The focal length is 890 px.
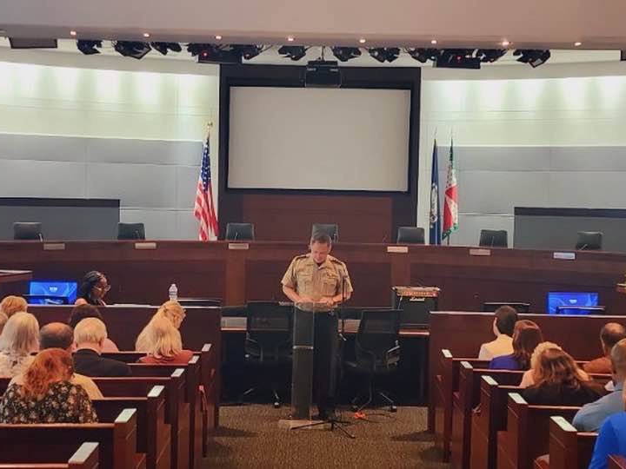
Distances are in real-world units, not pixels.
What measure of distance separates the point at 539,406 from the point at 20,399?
2.36 meters

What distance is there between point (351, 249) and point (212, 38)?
397 cm

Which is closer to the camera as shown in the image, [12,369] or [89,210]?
[12,369]

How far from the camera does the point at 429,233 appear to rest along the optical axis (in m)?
13.5

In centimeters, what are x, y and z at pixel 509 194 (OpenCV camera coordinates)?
(318, -64, 1437)

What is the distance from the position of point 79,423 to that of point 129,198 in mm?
11013

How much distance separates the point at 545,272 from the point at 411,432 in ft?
16.1

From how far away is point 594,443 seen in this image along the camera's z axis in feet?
11.1

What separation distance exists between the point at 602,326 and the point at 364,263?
15.4ft

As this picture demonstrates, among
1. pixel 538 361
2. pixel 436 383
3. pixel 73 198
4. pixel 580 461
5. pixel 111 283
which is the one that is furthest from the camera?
pixel 73 198

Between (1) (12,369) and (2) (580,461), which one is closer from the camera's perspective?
(2) (580,461)

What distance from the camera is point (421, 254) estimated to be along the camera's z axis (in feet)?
38.5

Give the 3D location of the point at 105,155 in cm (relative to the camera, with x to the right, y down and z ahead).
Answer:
(-334, -128, 1437)

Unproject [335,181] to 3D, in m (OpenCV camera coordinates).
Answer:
(0.36, -0.85, 14.32)

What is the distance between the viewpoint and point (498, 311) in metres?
6.44

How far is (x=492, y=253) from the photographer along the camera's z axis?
11644 millimetres

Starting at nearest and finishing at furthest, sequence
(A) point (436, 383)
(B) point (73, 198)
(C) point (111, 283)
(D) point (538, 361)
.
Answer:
(D) point (538, 361) → (A) point (436, 383) → (C) point (111, 283) → (B) point (73, 198)

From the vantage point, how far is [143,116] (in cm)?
1462

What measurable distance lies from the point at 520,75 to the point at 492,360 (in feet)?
30.9

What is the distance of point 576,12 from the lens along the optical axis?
841 centimetres

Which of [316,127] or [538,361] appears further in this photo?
[316,127]

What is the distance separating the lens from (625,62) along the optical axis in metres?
13.5

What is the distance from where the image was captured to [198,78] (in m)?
14.7
